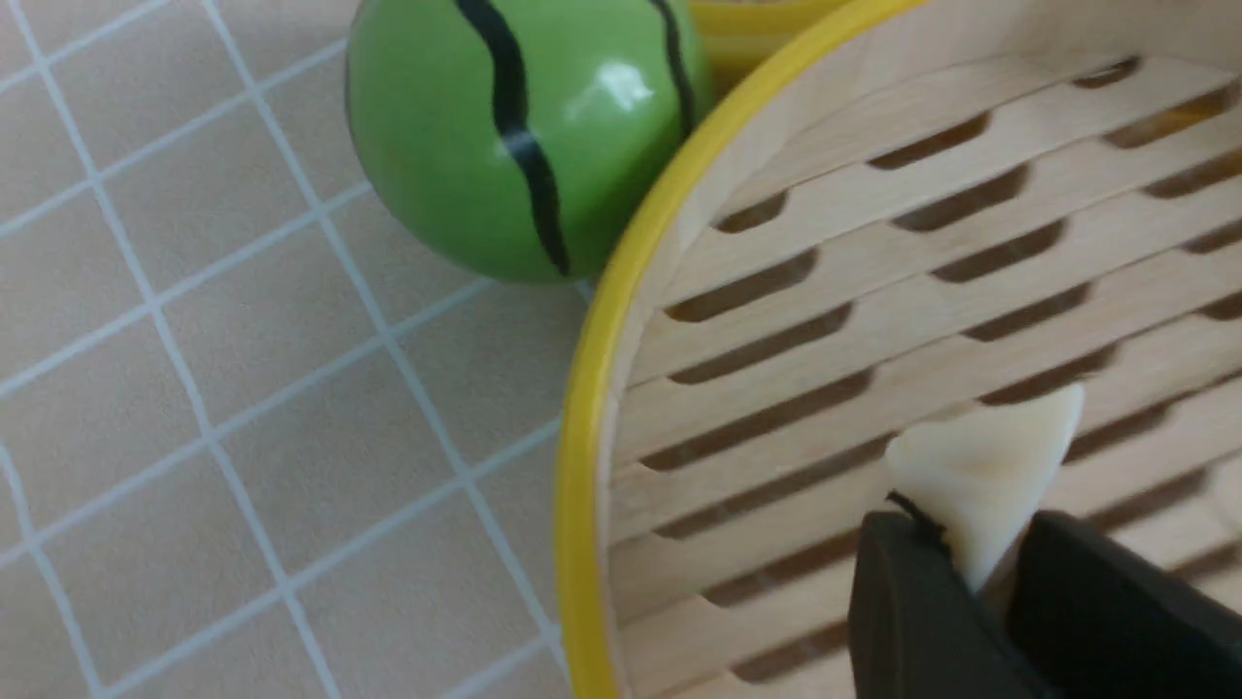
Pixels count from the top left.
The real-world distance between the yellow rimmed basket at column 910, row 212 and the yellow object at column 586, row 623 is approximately 4.2 in.
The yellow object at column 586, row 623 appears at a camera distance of 5.3 in.
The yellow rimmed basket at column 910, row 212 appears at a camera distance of 7.1 in.
